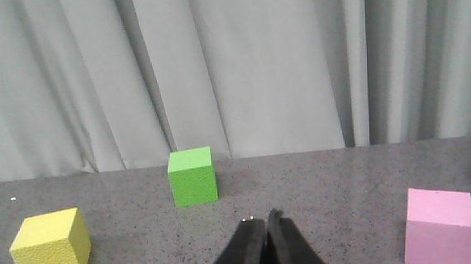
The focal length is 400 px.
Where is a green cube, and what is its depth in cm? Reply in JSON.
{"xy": [190, 169], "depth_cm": 55.3}
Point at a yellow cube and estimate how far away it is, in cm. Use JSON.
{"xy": [50, 247], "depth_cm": 44.1}
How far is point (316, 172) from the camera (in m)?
0.622
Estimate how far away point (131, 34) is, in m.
0.618
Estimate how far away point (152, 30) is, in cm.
58.3
